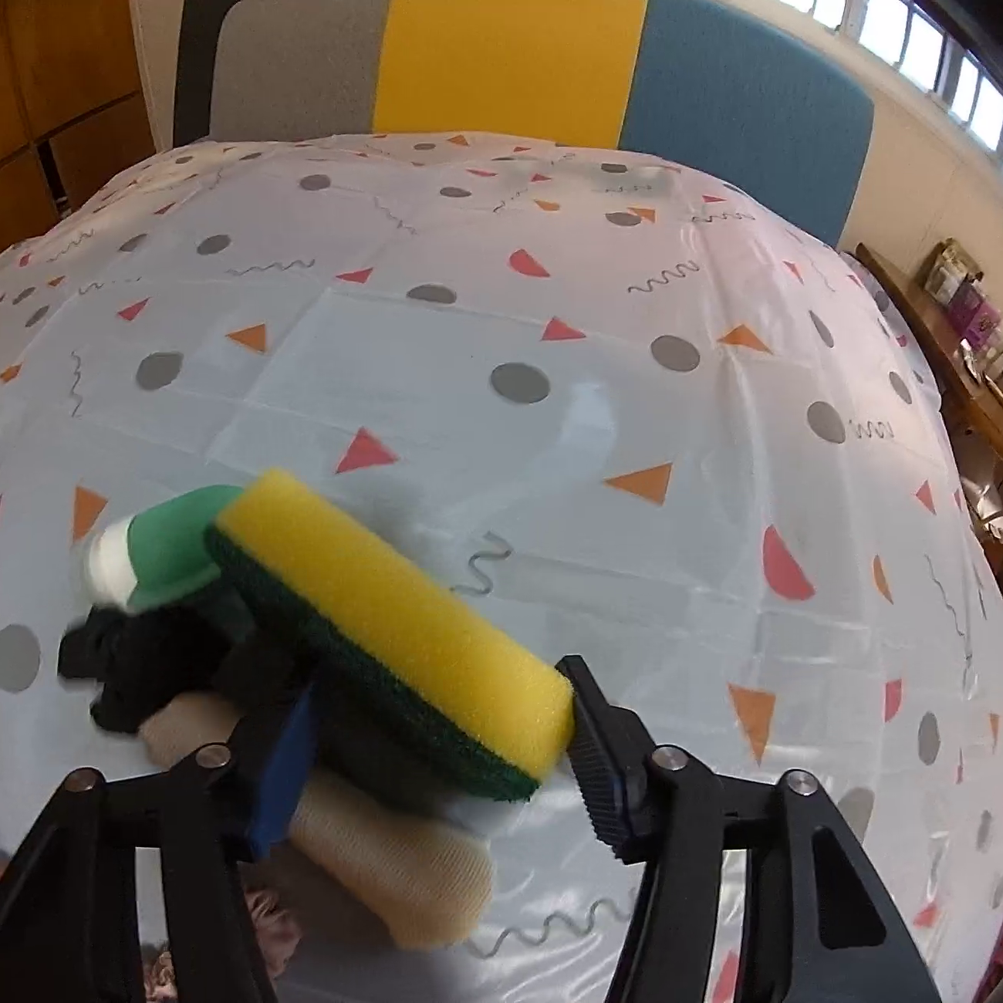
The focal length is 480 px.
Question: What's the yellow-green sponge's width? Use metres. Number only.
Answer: 0.028

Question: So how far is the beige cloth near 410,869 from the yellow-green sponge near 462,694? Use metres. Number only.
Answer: 0.053

